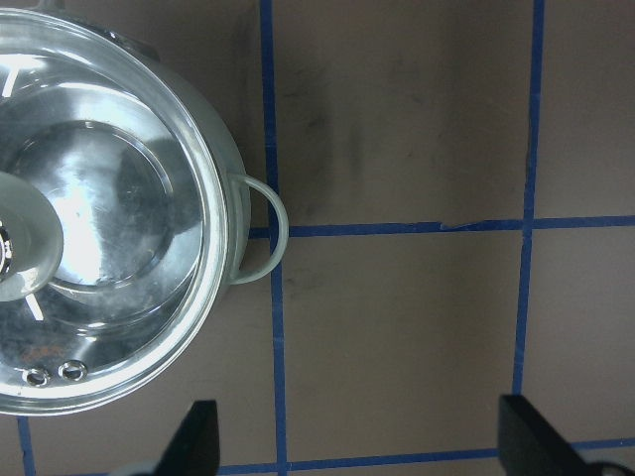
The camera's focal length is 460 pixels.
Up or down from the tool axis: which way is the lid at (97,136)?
Up
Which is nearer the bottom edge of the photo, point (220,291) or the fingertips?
The fingertips
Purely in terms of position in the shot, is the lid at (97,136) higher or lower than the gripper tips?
Higher
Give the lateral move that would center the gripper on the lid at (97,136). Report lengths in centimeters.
Left: 18.1 centimetres
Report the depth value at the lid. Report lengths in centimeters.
34.6 centimetres
